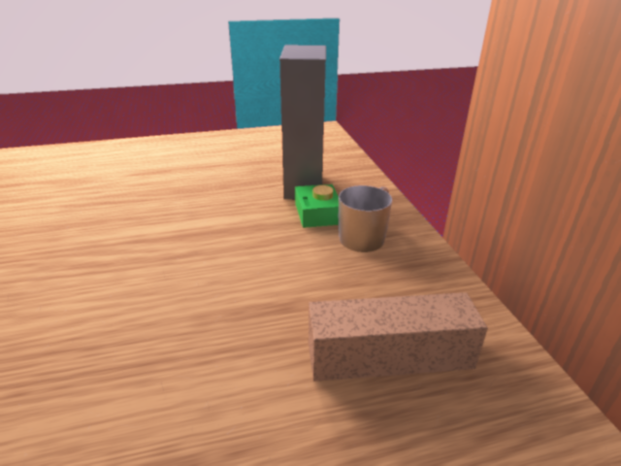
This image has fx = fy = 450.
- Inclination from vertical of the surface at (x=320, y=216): 0 degrees
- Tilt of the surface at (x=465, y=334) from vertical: 1 degree
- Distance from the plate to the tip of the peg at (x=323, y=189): 10 mm
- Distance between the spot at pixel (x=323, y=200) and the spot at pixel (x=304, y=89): 159 mm
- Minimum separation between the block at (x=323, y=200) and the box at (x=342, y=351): 223 mm
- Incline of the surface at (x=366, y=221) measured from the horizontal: 89 degrees
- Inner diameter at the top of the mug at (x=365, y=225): 68 mm
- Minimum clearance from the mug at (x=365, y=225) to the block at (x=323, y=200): 12 mm
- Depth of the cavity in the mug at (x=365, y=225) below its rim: 60 mm
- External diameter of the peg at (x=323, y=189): 30 mm
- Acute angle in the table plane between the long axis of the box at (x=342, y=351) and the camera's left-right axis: 6 degrees
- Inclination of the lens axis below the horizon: 33 degrees
